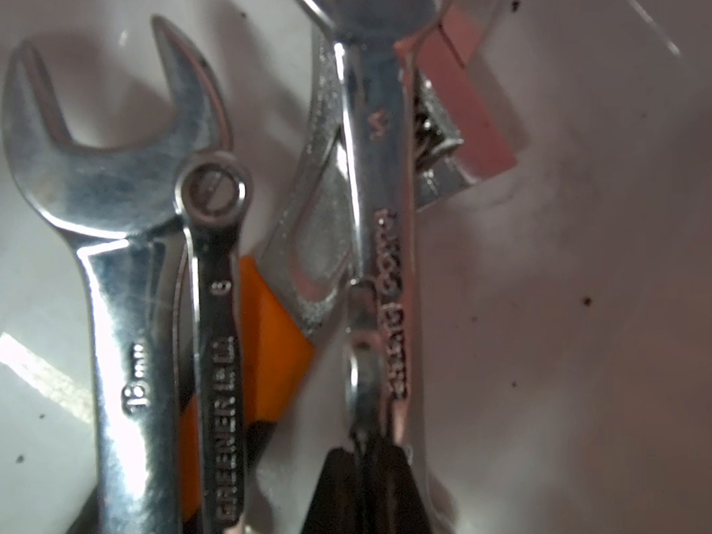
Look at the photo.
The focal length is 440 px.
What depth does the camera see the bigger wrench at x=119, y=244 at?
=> It's roughly 76 mm from the lens.
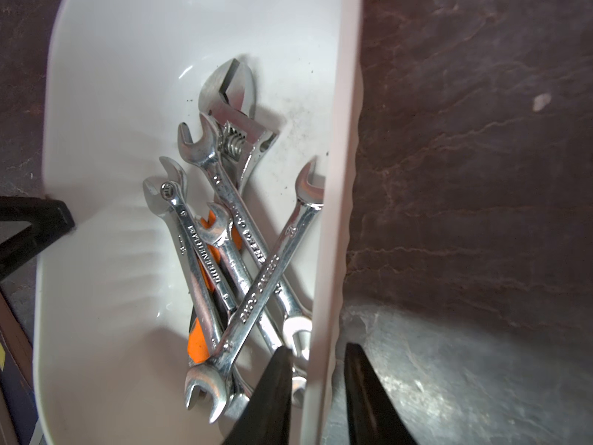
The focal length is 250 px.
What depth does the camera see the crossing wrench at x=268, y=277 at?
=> It's roughly 143 mm from the lens.
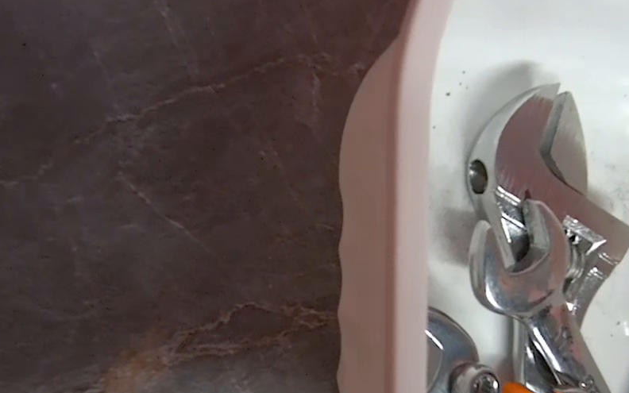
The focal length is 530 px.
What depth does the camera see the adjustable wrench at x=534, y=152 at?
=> It's roughly 151 mm from the lens.
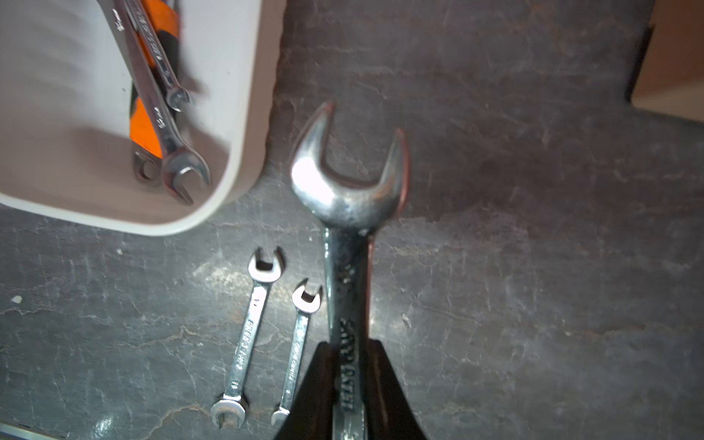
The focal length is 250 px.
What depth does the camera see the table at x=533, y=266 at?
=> It's roughly 189 mm from the lens.
